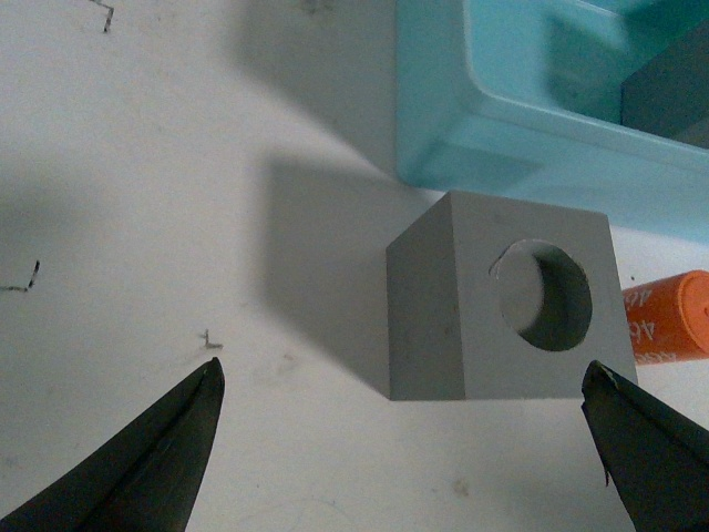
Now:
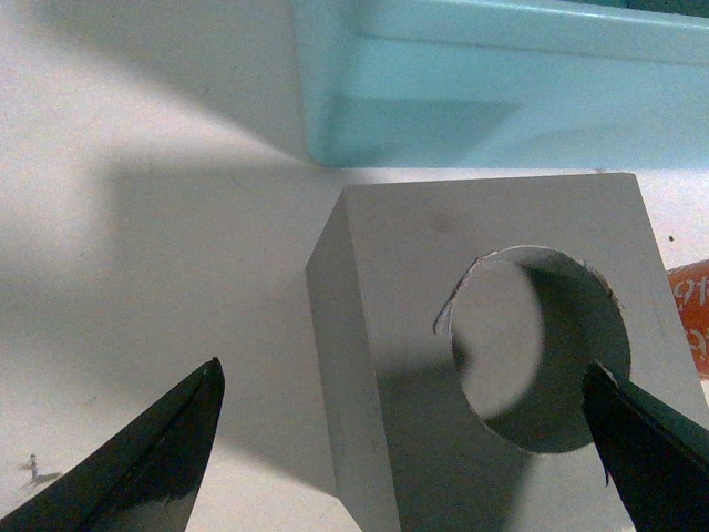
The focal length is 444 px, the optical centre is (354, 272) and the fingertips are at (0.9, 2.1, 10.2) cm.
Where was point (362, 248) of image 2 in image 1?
[457, 221]
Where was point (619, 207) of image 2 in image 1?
[595, 231]
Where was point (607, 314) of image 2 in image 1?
[581, 288]
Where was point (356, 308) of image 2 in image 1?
[447, 254]
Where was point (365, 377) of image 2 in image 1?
[445, 292]
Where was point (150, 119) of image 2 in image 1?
[297, 133]
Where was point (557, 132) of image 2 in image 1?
[561, 186]
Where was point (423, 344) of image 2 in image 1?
[483, 277]
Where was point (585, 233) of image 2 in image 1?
[575, 241]
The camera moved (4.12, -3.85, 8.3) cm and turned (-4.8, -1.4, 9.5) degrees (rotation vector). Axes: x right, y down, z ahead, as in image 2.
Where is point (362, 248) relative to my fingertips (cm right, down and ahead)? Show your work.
Match in image 1: (457, 221)
Lens distortion: small
With the camera's turn undone = (457, 221) rotated by (4.8, 1.4, -9.5) degrees = (457, 165)
Disparity in x = 457 − 362 = 95 px
Pixels from centre = 457 − 354 = 103 px
Depth = (focal length × move right − pixels from centre × move ahead) / disparity = (444 × 4.12 − 103 × 8.3) / 95 = (1829.28 − 854.9) / 95 = 974.38 / 95 = 10.3 cm
Right of the camera = (x − centre x) × depth / focal length = (362 − 354) × 10.3 / 444 = 0.2 cm
Down from the camera = (y − centre y) × depth / focal length = (248 − 272) × 10.3 / 444 = -0.6 cm
Offset = (right, down, depth) − fingertips = (0.2, -0.6, 10.3) − (0.9, 2.1, 10.2) = (-0.7, -2.7, 0.1) cm
Between the fingers? no
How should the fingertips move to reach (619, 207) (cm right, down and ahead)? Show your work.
Match in image 1: (595, 231)
Lens distortion: small
With the camera's turn undone = (595, 231) rotated by (4.8, 1.4, -9.5) degrees = (599, 151)
Disparity in y = 151 − 207 = -56 px
Pixels from centre = 151 − 272 = -121 px
Depth = (focal length × move down − pixels from centre × move ahead) / disparity = (444 × (-3.85) − (-121) × 8.3) / (-56) = (-1709.4 − (-1004.3)) / (-56) = -705.1 / (-56) = 12.6 cm
Right of the camera = (x − centre x) × depth / focal length = (619 − 354) × 12.6 / 444 = 7.5 cm
Down from the camera = (y − centre y) × depth / focal length = (207 − 272) × 12.6 / 444 = -1.8 cm
Offset = (right, down, depth) − fingertips = (7.5, -1.8, 12.6) − (0.9, 2.1, 10.2) = (6.6, -3.9, 2.4) cm
Between the fingers? no
